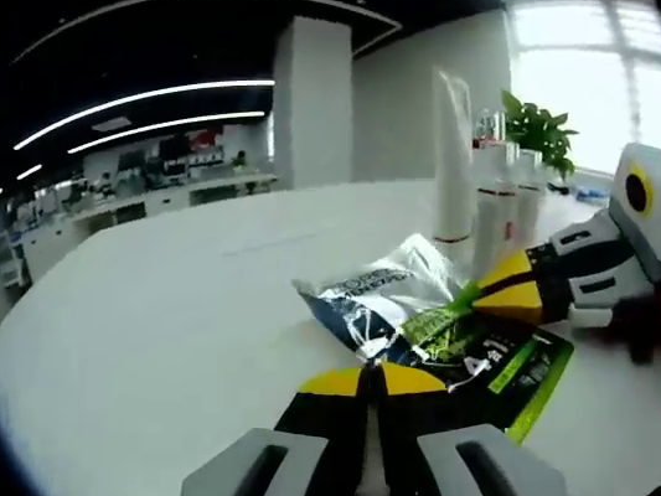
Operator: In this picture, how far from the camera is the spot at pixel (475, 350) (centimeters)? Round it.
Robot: 12 cm
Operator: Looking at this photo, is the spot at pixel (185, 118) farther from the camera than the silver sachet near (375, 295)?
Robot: Yes
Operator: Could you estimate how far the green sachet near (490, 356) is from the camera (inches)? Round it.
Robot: 5 in
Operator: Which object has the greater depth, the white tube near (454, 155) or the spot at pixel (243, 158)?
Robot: The spot at pixel (243, 158)
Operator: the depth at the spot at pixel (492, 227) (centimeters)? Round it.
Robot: 17 cm
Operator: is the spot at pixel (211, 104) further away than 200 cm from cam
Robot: Yes
